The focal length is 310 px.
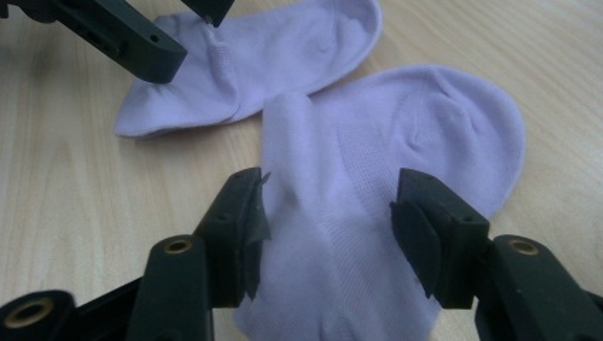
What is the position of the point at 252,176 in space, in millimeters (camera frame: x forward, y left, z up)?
(88, 14, -2)

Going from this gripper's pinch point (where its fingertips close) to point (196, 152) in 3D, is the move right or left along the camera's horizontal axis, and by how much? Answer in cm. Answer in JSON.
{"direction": "left", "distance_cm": 5.6}

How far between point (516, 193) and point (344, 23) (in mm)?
121

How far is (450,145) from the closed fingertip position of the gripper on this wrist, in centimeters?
5.7

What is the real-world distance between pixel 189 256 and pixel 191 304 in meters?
0.012

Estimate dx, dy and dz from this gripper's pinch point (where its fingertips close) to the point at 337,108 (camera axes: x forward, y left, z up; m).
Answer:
(0.032, -0.008, 0.035)

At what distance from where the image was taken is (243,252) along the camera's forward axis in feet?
0.227

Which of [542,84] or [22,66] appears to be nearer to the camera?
[542,84]

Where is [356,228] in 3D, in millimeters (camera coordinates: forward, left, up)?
(92, -16, -17)

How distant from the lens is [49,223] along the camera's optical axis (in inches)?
4.95

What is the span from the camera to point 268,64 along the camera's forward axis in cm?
16.8

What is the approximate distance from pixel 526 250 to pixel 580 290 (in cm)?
1.0

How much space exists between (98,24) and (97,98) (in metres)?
0.061

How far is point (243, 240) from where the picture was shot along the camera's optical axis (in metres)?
0.070

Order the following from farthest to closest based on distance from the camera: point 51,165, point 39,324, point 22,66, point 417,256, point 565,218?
point 22,66, point 51,165, point 565,218, point 417,256, point 39,324

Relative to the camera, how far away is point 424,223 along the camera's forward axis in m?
0.074

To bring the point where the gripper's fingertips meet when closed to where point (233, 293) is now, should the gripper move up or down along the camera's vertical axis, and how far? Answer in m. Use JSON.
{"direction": "down", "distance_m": 0.020}

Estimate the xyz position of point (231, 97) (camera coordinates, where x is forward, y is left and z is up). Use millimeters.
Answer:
(149, 34, 35)

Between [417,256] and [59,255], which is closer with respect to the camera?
[417,256]

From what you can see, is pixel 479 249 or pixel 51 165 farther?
pixel 51 165

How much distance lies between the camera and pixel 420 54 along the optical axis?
0.167 meters

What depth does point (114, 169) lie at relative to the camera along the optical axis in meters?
0.138

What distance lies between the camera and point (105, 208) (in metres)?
0.128

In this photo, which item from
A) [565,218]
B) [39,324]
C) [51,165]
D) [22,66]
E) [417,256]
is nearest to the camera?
[39,324]

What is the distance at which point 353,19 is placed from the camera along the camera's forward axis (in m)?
0.170

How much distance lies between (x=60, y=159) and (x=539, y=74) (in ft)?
0.779

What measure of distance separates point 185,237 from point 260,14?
167 millimetres
